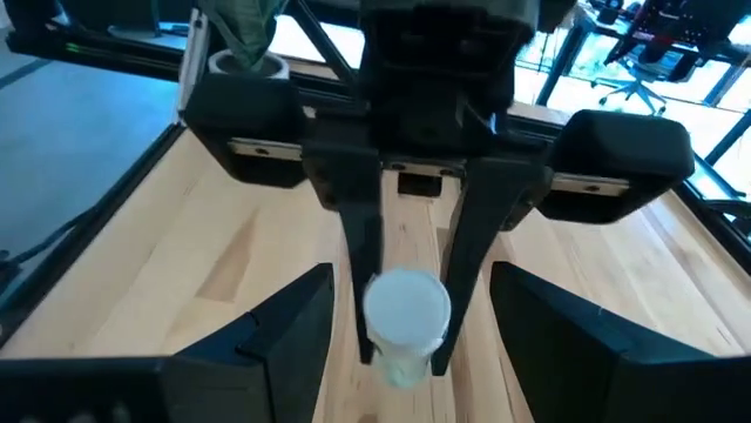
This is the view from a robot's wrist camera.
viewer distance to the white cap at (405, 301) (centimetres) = 11
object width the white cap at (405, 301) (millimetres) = 25
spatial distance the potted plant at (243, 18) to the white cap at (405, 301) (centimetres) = 40
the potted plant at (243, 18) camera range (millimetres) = 402
